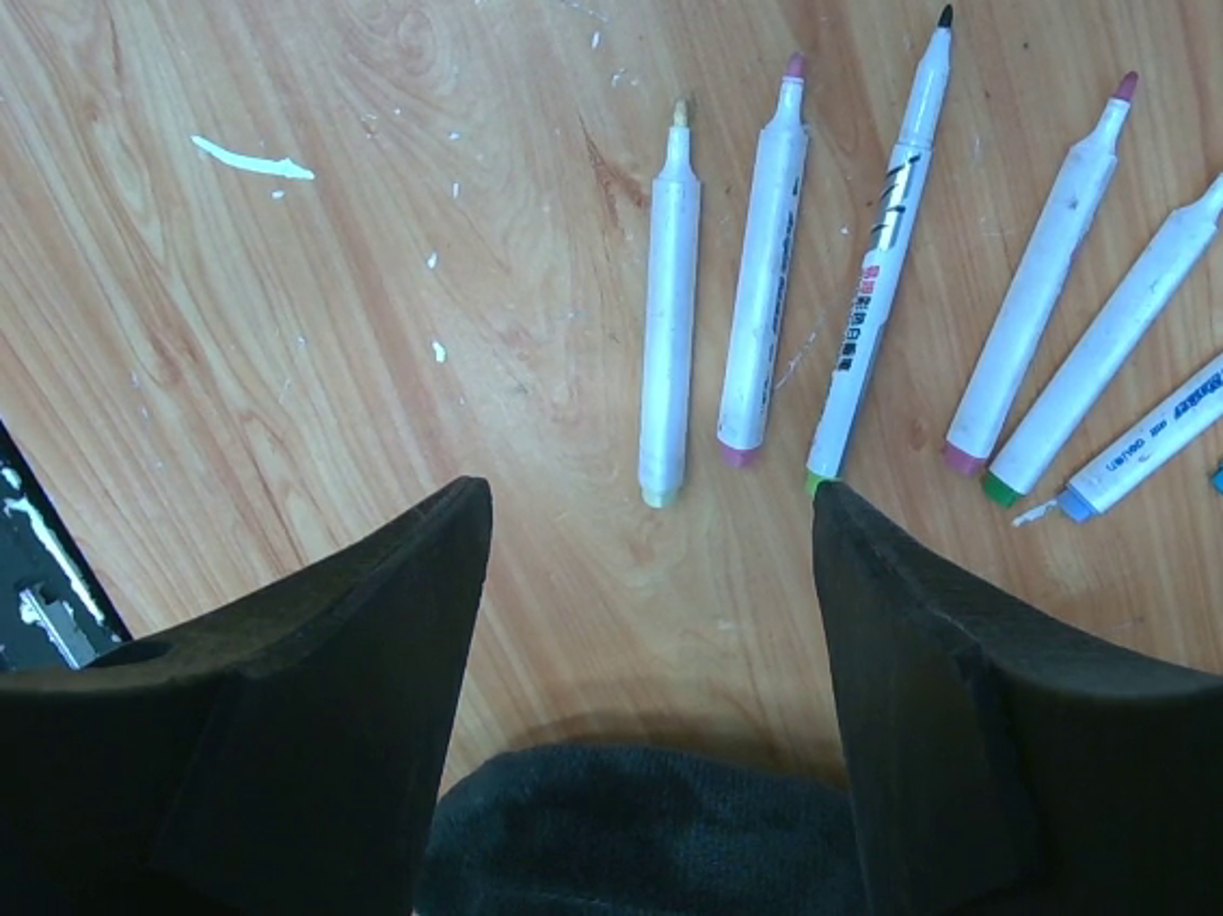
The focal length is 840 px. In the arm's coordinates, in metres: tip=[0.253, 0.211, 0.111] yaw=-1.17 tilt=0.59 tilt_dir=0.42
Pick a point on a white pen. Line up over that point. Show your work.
White pen: pixel (675, 214)
Going straight down, the gripper lands at: (664, 376)
Error right in the picture ≈ 0.003 m
Error up in the picture ≈ 0.045 m
Picture right, in the arm's axes = (cos(yaw), sin(yaw)) = (cos(-1.17), sin(-1.17)) = (0.390, -0.921)
Picture up, in the arm's axes = (-sin(yaw), cos(yaw)) = (0.921, 0.390)
Move = error right · picture right + error up · picture up = 0.003 · (0.390, -0.921) + 0.045 · (0.921, 0.390) = (0.043, 0.015) m
Target = tip + move = (0.253, 0.211) + (0.043, 0.015) = (0.296, 0.226) m
Length of the move = √(0.043² + 0.015²) = 0.046 m
Lined up before moving (within 0.02 m)? 0.046 ≥ 0.02, so no
